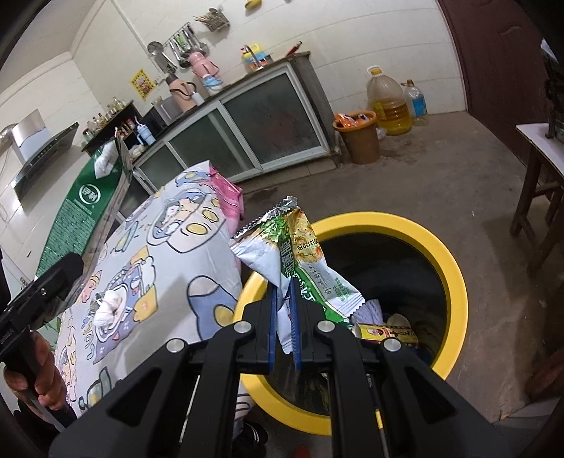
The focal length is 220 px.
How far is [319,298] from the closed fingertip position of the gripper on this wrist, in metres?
0.026

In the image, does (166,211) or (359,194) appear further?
(359,194)

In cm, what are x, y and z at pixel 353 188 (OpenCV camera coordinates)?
(37.9, -21.3, 109.1)

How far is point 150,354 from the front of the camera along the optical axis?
0.202 m

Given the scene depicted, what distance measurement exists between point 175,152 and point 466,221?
6.004 ft

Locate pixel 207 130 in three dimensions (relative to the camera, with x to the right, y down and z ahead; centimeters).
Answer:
(-48.8, -64.5, 125.2)

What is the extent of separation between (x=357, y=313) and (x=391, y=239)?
18.0 centimetres

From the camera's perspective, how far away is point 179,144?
1.380 meters

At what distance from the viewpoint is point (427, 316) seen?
0.244 meters

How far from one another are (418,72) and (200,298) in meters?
1.843

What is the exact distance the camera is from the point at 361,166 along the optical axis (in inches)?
46.71

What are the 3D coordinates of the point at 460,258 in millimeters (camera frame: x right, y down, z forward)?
(636, 105, 572)

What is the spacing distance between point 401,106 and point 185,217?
146.8cm

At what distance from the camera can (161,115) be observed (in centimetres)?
144.1

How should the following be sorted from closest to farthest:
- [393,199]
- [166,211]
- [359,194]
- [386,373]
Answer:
[386,373] < [166,211] < [393,199] < [359,194]

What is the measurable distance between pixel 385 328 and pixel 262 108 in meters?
1.196

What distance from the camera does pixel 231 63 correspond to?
4.344 ft

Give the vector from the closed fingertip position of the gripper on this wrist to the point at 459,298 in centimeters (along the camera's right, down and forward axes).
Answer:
(16.7, 3.0, 1.6)

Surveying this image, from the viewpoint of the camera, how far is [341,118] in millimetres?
1096

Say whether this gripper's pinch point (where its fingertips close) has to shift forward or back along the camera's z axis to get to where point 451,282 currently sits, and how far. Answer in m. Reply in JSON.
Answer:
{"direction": "forward", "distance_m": 0.033}

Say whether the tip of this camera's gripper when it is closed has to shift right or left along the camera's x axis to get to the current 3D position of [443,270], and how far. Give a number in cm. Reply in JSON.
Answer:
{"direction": "right", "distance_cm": 16.7}

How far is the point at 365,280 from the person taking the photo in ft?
1.136

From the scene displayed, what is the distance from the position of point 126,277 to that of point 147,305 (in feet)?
0.608

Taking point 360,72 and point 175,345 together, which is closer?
point 175,345

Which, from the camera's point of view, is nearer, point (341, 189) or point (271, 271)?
point (271, 271)

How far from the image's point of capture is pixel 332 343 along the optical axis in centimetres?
6.9

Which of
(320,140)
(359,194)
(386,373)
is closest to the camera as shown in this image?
(386,373)
